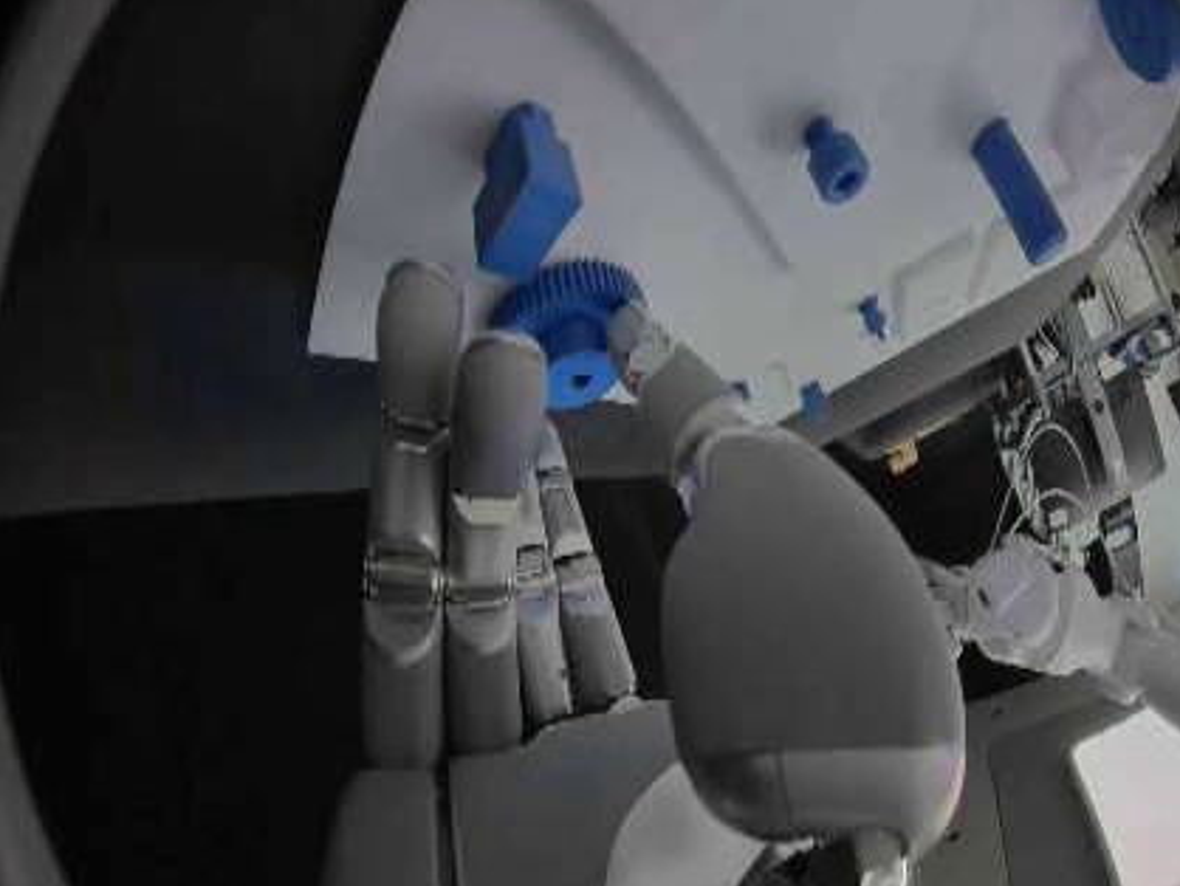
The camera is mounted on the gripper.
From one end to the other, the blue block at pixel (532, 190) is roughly 31 millimetres.
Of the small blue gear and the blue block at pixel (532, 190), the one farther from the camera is the small blue gear.
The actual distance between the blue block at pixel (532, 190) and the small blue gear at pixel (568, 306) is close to 63 millimetres.
